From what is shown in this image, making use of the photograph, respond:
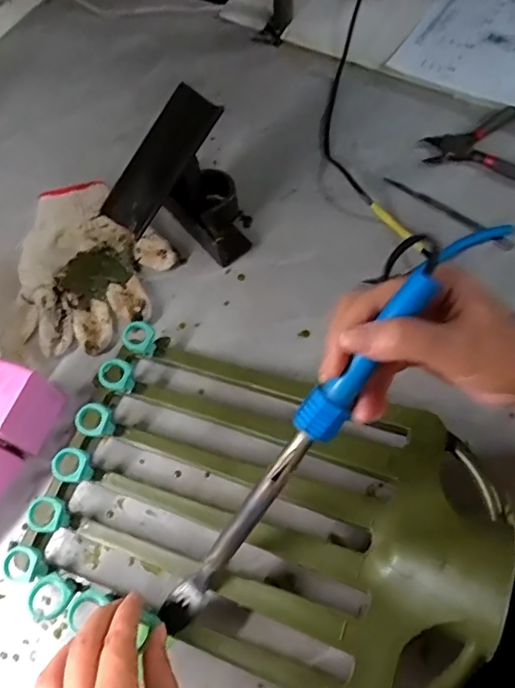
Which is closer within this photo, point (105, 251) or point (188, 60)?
point (105, 251)

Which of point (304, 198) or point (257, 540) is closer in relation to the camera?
point (257, 540)

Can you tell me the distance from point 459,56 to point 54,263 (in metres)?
0.510

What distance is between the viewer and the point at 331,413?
0.300 metres

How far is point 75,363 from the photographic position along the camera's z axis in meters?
0.489

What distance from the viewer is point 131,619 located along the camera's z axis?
32.2 centimetres

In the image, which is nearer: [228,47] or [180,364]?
[180,364]

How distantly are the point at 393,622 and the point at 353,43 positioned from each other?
64.6 centimetres

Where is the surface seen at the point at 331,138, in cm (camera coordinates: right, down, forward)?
(8.5, -23.5, 61.6)

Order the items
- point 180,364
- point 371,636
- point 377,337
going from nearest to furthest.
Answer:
point 377,337 → point 371,636 → point 180,364

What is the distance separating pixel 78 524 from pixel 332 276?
31.3 cm

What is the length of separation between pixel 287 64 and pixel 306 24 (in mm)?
65

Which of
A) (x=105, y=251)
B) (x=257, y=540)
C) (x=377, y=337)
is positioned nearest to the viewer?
(x=377, y=337)

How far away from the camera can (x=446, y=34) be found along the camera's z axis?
2.044 ft

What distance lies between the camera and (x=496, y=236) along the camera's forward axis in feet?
1.652

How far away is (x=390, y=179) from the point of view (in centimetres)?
56.1

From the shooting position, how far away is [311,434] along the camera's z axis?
30.5 centimetres

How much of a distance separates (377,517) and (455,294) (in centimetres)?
16.4

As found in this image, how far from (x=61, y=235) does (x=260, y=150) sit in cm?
23.4

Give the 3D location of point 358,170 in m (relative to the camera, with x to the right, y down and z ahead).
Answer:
(0.105, -0.180, 0.556)

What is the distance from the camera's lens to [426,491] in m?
0.363

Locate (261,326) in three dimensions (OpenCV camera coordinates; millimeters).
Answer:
(3, -16, 489)

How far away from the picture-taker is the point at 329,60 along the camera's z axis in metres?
0.674
